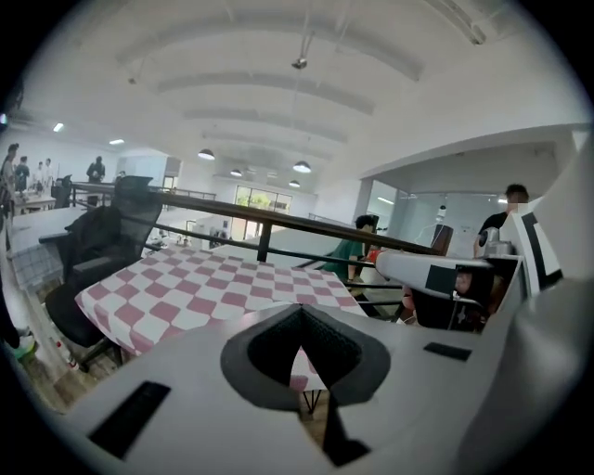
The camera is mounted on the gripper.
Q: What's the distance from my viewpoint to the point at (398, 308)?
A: 115 centimeters
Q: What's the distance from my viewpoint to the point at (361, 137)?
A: 304 centimeters
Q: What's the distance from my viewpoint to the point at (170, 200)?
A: 69 centimeters
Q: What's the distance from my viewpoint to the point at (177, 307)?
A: 31 centimeters
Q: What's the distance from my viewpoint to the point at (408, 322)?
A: 117 centimeters
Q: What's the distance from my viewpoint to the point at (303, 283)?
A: 64 centimeters
